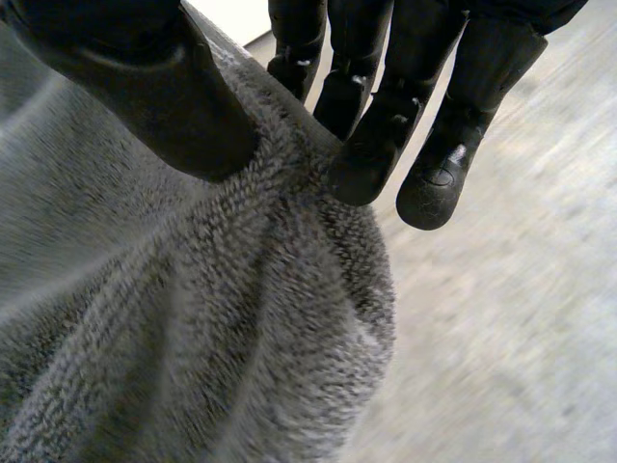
[request] If I'm looking through this camera, how far away is the spot at x=461, y=313, in centimetres? Just the number.
[reply] 57.0
[request] If I'm looking through this camera, how far away is the spot at x=441, y=316, in centimetres? Just the number.
[reply] 57.3
[request] If I'm looking through this camera, how far away is the spot at x=608, y=148, in centimetres? Just the number.
[reply] 65.7
